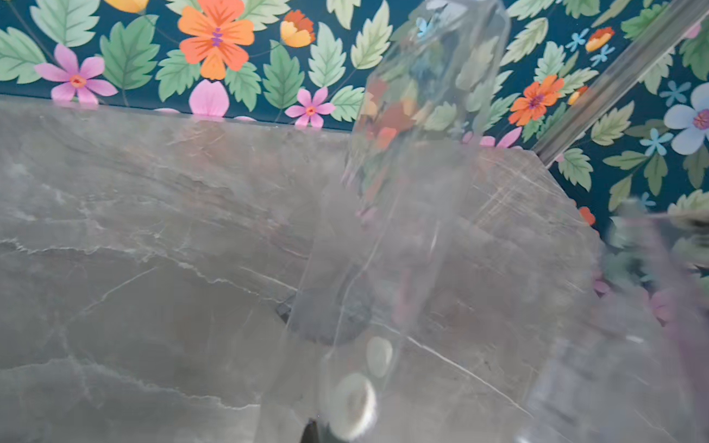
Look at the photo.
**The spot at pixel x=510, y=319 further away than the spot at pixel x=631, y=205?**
No

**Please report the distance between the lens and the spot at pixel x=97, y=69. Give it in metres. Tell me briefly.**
Roughly 0.337 m from the viewpoint.

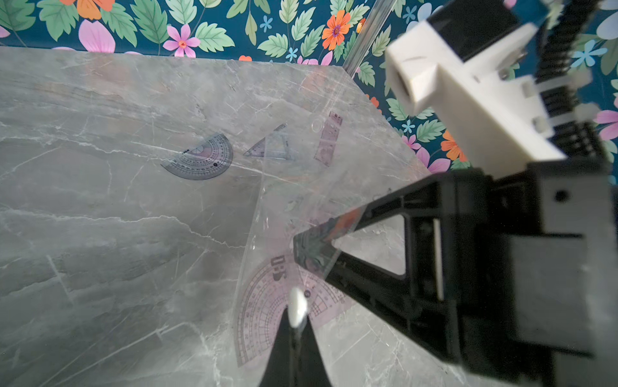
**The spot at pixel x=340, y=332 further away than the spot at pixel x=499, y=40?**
Yes

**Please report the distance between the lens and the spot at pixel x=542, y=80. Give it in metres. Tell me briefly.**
Roughly 0.093 m from the viewpoint.

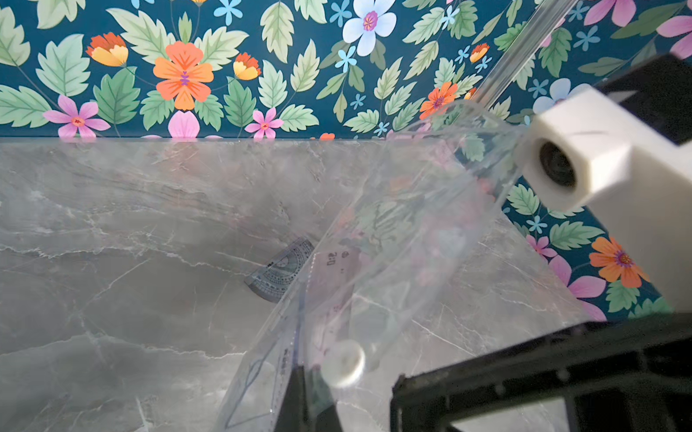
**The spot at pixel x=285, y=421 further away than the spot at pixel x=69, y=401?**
No

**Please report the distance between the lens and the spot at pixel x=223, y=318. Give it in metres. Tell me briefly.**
Roughly 0.277 m from the viewpoint.

